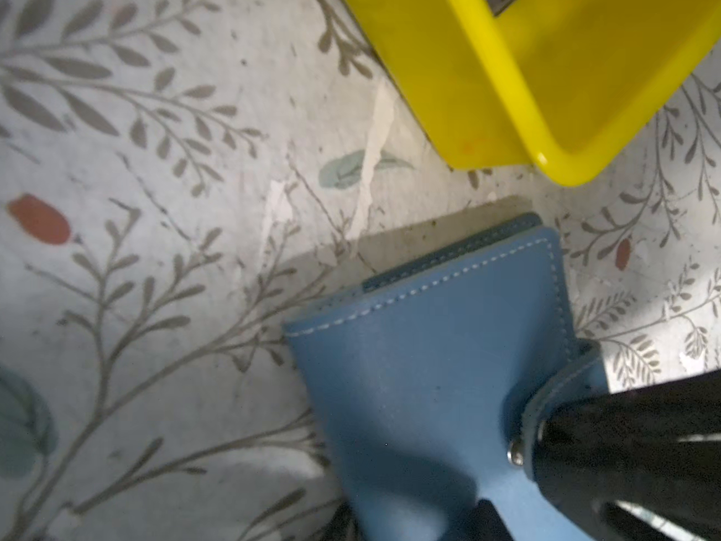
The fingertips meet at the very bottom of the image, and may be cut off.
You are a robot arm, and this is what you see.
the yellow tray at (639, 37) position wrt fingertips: Right 5.3 centimetres; up 10.2 centimetres; forward 4.2 centimetres.
